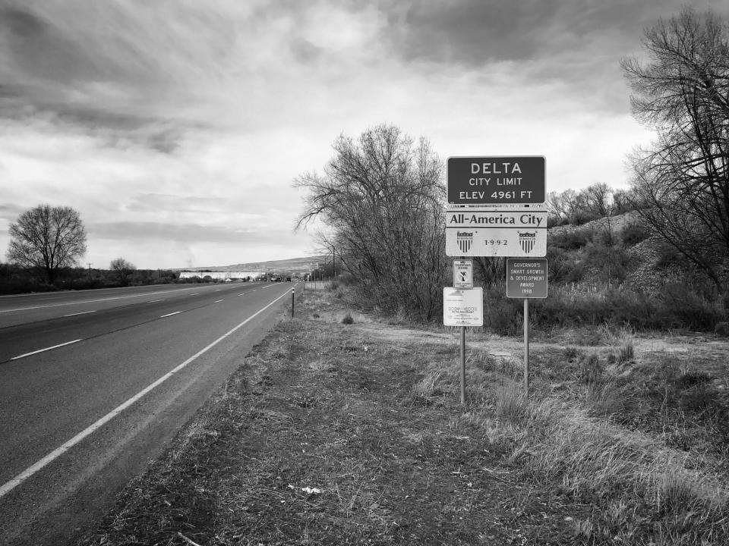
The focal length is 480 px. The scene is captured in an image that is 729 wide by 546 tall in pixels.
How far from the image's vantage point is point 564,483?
3.80 meters

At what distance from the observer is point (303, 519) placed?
3281mm

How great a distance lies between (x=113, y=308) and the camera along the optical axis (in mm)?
20125

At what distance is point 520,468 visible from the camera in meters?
4.19

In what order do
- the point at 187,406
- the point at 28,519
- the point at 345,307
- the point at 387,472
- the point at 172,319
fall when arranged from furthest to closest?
the point at 345,307 > the point at 172,319 > the point at 187,406 > the point at 387,472 > the point at 28,519

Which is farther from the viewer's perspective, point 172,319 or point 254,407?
point 172,319

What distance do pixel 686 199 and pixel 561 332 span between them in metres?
6.80

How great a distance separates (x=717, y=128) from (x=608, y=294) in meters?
5.73

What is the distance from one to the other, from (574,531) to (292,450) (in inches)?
97.0

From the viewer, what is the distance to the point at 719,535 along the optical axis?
3.18 m

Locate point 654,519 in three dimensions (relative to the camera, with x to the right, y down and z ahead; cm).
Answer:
(200, 171, 332)

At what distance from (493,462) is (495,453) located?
189mm

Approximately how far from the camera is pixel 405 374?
312 inches

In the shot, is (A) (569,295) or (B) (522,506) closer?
(B) (522,506)

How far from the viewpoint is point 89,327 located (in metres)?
13.4

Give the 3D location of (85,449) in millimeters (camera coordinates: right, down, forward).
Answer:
(-2611, 1652, 4500)

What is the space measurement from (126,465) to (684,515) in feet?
14.2

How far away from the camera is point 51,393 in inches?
253

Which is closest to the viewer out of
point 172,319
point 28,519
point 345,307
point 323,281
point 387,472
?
point 28,519

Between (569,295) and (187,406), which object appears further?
(569,295)

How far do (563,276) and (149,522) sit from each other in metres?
24.4

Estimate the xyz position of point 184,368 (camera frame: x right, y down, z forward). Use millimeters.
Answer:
(-3120, 1649, 8320)

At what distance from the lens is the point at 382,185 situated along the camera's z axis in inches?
869
